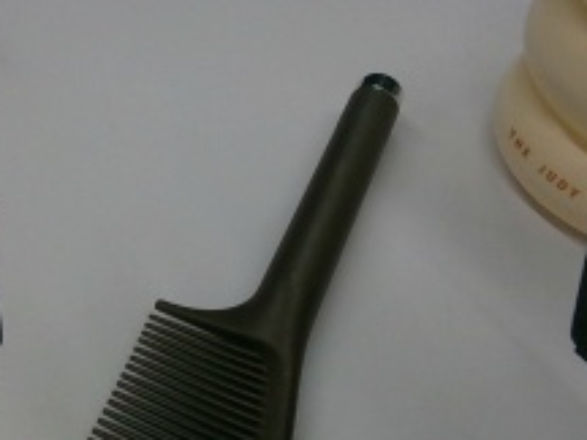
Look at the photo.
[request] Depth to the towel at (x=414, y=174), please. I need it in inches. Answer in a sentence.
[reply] No towel in view, so I can't say.
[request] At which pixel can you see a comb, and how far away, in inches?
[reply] (x=256, y=359), 6.2 inches
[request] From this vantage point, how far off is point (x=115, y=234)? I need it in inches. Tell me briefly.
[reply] Looks like 7.7 inches.
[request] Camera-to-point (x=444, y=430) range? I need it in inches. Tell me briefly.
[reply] Depth: 6.4 inches.
